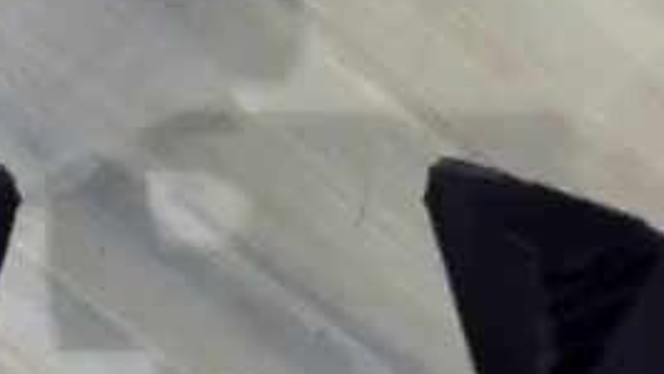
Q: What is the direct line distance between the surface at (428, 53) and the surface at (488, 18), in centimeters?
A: 2.8 cm
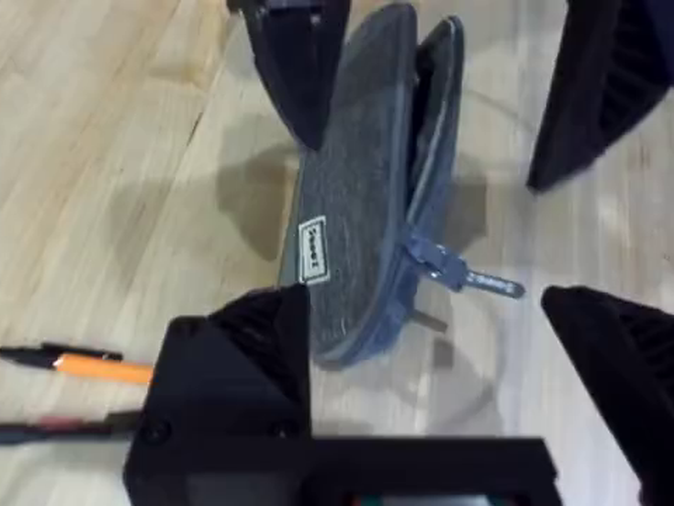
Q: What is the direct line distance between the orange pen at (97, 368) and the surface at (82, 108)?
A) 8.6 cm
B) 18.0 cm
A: B)
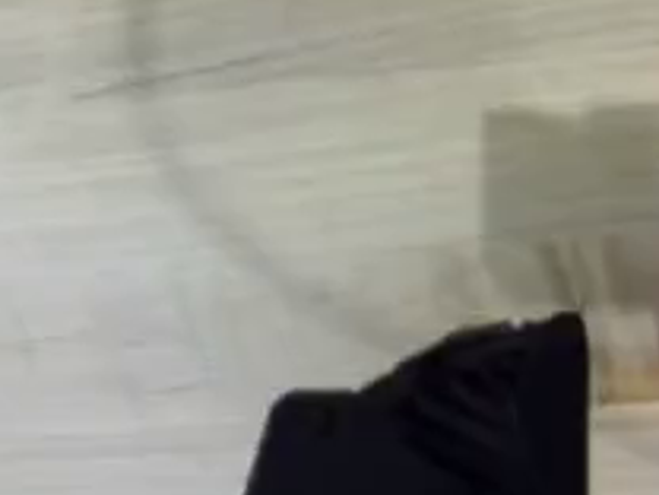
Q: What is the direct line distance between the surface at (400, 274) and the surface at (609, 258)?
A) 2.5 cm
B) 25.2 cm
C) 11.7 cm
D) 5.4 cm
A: D)
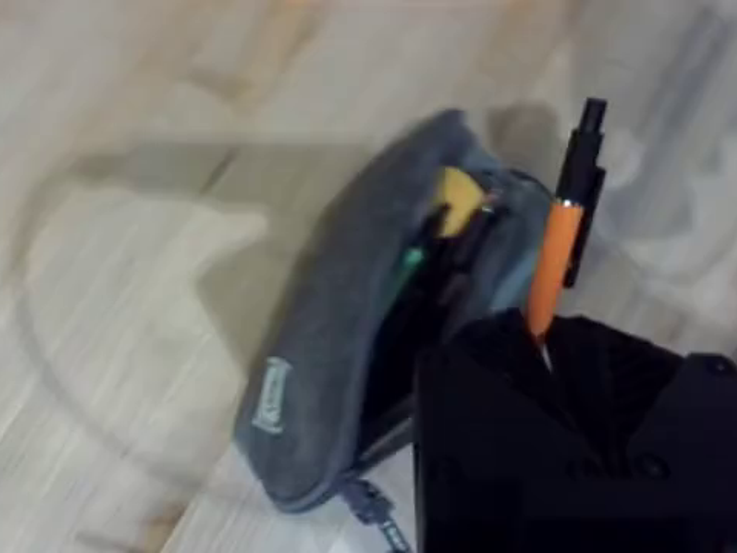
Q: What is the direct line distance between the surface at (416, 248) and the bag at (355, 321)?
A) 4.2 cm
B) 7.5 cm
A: B)
